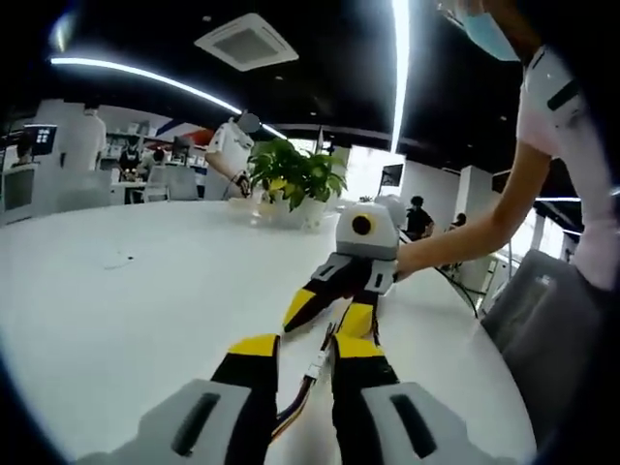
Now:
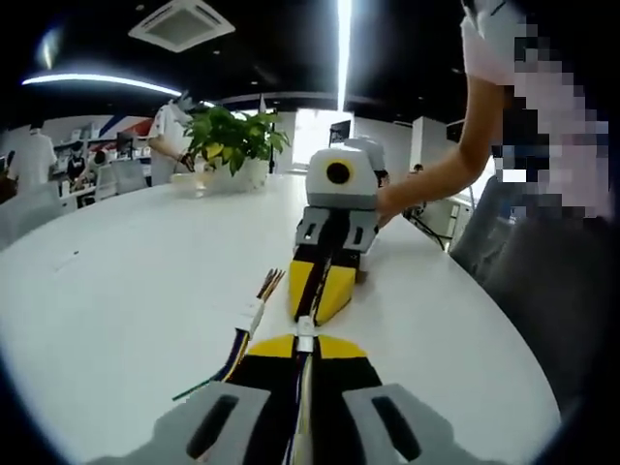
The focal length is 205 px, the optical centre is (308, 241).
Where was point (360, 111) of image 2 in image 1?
[412, 155]
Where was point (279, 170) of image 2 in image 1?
[329, 206]
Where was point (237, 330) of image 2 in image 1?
[302, 372]
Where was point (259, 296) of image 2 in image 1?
[320, 345]
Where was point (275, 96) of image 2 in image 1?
[332, 130]
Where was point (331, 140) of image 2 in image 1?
[382, 183]
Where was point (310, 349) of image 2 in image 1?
hidden
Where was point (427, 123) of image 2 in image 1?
[475, 172]
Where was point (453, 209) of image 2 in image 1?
[491, 264]
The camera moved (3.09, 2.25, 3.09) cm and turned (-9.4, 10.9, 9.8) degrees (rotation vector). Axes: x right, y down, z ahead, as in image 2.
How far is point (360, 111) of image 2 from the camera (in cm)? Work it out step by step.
In image 1: (412, 155)
Lens distortion: too large to triangulate
Depth by eye ≈ 477.7 cm
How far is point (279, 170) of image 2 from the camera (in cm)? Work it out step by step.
In image 1: (329, 206)
Lens distortion: small
With the camera's turn undone = (329, 206) rotated by (9.4, -10.9, -9.8) degrees = (281, 170)
Disparity in x = 281 − 279 = 2 px, too small to triangulate
Depth by eye ≈ 531.3 cm
